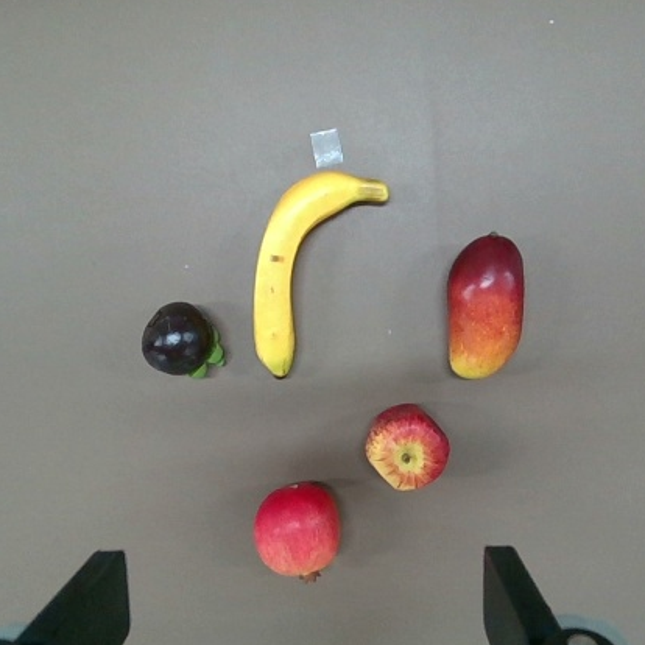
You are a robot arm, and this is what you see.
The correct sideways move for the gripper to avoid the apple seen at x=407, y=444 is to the left.
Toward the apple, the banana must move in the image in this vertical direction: down.
